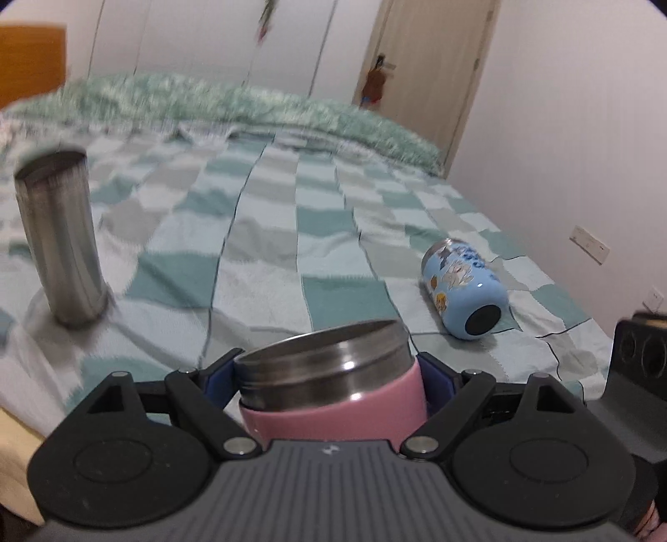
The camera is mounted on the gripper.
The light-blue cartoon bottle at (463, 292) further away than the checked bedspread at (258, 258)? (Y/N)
N

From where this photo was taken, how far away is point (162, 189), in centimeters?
46 centimeters

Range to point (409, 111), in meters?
1.99 meters

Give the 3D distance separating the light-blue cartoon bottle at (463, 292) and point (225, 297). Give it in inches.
9 inches

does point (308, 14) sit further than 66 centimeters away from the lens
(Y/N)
Y

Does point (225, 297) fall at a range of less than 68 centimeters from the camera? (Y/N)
Y

